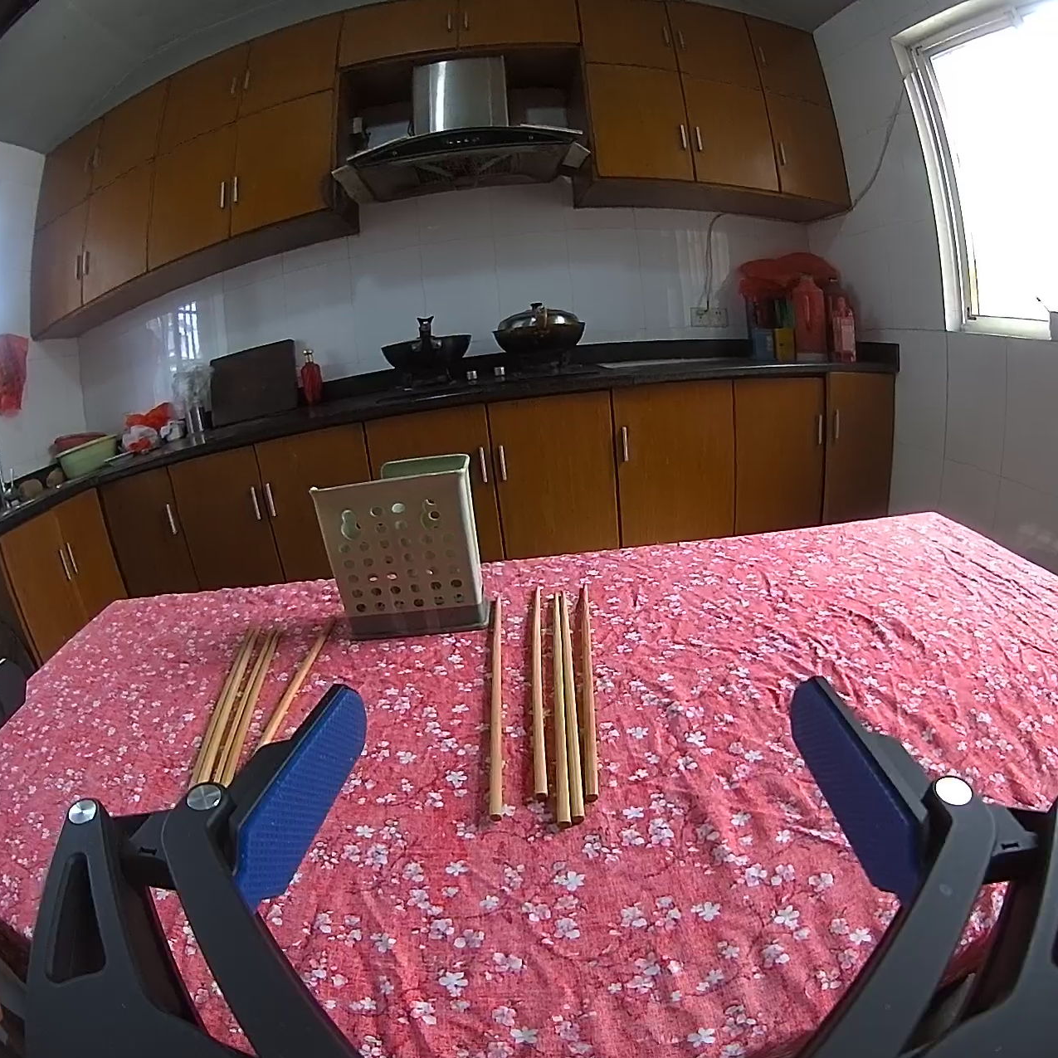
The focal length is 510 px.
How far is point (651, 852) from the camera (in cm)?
21.7
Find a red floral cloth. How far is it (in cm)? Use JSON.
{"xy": [688, 930], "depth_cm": 17.3}
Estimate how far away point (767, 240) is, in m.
1.964
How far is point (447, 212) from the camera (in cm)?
171.9
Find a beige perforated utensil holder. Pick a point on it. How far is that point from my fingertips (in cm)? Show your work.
Where the fingertips would meet: at (583, 680), depth ≈ 12.9 cm
Beige perforated utensil holder: at (402, 544), depth ≈ 40.4 cm
Ahead = object depth - fingertip depth = 40.4 - 12.9 = 27.5 cm
Right of the fingertips ≈ -14.5 cm
Down from the fingertips ≈ -3.2 cm
Straight-line distance = √(ahead² + right² + down²) = √(27.5² + (-14.5)² + (-3.2)²) = 31.3 cm
